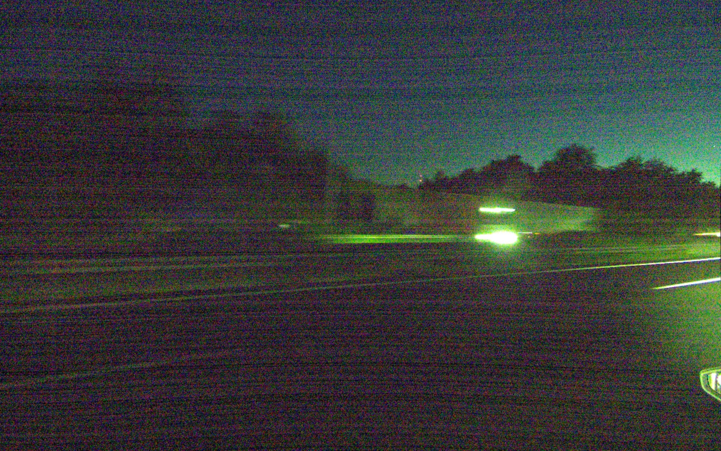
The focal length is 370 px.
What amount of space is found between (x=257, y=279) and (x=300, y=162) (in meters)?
30.2

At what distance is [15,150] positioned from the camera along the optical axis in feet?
85.9

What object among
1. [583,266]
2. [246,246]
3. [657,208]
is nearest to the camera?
[246,246]

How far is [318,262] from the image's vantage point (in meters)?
11.4

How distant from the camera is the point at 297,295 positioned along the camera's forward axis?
8.23 metres

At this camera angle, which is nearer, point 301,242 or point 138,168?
point 301,242

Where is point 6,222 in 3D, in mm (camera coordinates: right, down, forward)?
(-23350, -343, 24212)

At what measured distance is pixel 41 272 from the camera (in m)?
8.19

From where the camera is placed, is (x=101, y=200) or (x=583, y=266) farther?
(x=101, y=200)

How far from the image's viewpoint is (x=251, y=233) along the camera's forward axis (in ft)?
35.3

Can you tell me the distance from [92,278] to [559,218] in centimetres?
3968

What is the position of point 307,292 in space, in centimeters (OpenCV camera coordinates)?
(-131, 145, 871)

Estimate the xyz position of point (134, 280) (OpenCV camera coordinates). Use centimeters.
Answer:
(-525, 115, 847)

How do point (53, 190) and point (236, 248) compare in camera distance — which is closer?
point (236, 248)

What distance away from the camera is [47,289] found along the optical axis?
7659mm

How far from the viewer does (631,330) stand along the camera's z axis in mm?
5636

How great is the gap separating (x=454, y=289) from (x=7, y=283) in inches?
383

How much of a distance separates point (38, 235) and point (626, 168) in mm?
94130

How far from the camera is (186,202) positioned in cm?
3081

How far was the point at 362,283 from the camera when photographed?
33.6ft

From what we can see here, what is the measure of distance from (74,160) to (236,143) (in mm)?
12249

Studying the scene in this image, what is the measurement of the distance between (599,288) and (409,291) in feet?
17.2

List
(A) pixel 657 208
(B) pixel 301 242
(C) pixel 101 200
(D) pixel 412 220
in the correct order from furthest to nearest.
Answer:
(A) pixel 657 208 → (D) pixel 412 220 → (C) pixel 101 200 → (B) pixel 301 242
